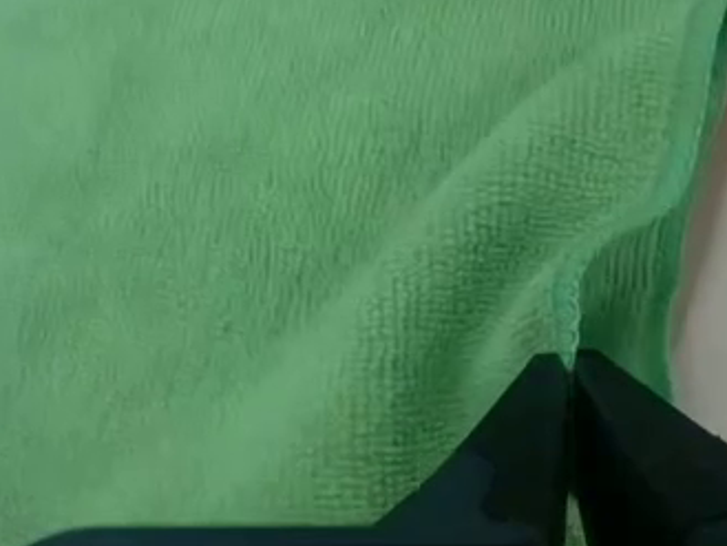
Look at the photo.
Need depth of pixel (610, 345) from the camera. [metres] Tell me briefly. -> In this image, the depth of pixel (610, 345) is roughly 0.129 m.
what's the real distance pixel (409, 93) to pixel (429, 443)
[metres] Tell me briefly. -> Pixel (429, 443) lies at a distance from pixel (409, 93) of about 0.076 m.
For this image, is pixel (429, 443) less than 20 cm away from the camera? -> Yep
